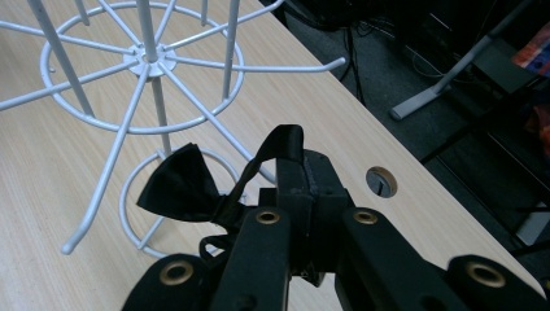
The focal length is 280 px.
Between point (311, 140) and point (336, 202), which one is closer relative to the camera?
point (336, 202)

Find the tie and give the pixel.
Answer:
(180, 188)

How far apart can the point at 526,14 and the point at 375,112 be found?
643mm

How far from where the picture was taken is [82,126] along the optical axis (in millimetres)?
342

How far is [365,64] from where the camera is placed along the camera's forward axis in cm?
153.8

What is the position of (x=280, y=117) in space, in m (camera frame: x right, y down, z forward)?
(0.009, -0.056, 0.418)

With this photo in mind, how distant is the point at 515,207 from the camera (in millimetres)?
1239

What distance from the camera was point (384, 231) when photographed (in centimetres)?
6.6

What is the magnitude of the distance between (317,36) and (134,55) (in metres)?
1.586

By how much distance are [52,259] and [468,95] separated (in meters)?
1.914

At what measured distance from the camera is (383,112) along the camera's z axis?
1.384m

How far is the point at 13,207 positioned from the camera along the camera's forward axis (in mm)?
283

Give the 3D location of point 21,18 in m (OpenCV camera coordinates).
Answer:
(-0.364, -0.196, 0.404)

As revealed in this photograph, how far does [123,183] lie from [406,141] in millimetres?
1271

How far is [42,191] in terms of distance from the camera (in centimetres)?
29.6

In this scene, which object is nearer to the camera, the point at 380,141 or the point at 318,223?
the point at 318,223

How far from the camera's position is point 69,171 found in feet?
1.023
